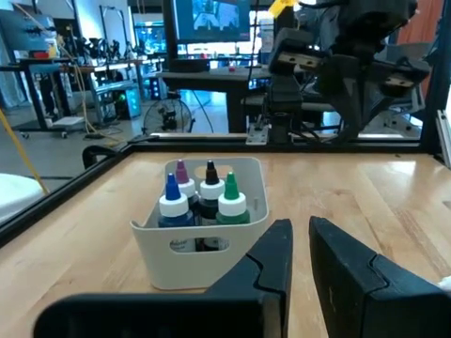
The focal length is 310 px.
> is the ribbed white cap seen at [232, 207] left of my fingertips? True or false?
true
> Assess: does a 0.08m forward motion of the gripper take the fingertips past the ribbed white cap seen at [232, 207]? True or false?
false
